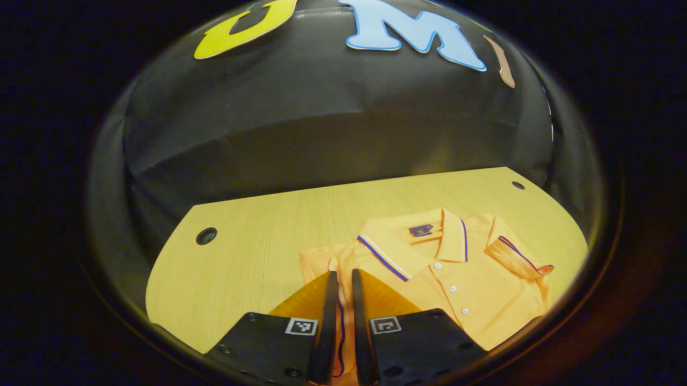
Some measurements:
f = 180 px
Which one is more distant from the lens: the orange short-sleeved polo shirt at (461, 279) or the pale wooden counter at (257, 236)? pale wooden counter
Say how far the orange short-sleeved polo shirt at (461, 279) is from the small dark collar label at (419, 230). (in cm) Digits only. 10.4
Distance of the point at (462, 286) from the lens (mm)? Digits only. 144
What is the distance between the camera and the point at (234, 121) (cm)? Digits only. 28.0
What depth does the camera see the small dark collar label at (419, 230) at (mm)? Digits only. 233
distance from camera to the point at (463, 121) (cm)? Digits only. 33.6
